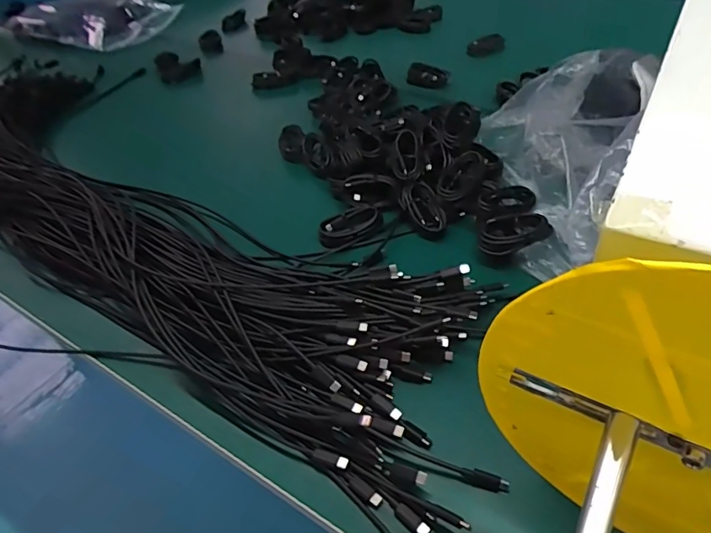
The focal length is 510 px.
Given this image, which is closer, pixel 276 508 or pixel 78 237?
pixel 78 237

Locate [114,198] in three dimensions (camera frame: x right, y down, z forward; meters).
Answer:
(-0.279, -0.079, 0.615)

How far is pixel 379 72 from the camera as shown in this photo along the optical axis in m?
0.860

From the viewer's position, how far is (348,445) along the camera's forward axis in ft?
1.325

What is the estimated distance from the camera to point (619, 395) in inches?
8.70

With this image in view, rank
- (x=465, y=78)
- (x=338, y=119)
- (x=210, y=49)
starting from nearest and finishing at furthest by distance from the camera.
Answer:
(x=338, y=119) < (x=465, y=78) < (x=210, y=49)

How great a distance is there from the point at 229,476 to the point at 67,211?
3.071 feet

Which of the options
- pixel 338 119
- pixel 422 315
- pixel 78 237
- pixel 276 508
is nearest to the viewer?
pixel 422 315

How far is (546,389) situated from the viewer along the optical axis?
0.248 meters

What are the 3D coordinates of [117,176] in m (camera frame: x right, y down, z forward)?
(-0.381, -0.144, 0.851)

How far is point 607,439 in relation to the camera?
0.219 m

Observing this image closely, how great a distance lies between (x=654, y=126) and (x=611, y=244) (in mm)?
63

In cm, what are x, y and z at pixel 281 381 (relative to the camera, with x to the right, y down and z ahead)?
(-6.3, 9.9, 44.5)

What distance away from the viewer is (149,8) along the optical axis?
1209 mm

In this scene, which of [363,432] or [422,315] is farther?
[422,315]

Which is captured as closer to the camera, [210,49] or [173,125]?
[173,125]

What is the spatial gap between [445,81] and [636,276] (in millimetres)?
728

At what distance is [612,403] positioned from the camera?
8.88 inches

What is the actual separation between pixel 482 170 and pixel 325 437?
351mm

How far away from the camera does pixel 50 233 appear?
58.7cm

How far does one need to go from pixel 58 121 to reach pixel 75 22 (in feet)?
1.365

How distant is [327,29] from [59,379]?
1.066 metres

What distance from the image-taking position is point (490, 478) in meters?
0.370
